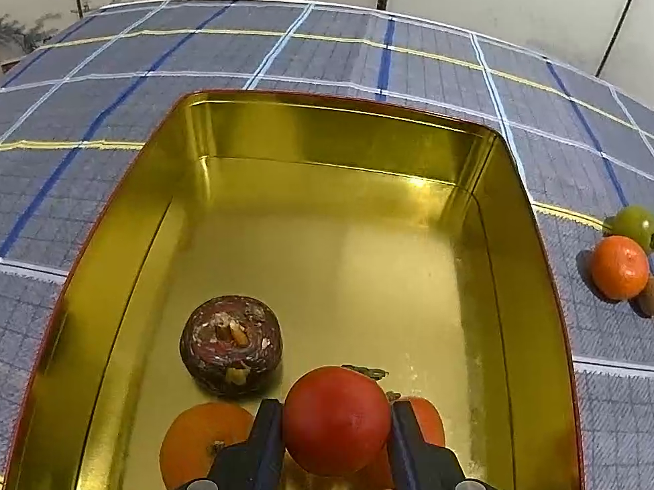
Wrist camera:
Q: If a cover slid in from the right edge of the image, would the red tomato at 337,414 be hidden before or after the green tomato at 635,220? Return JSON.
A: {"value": "after"}
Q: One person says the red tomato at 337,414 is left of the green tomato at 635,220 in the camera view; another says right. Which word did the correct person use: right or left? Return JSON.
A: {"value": "left"}
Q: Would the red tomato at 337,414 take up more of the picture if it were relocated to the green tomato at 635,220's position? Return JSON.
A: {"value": "no"}
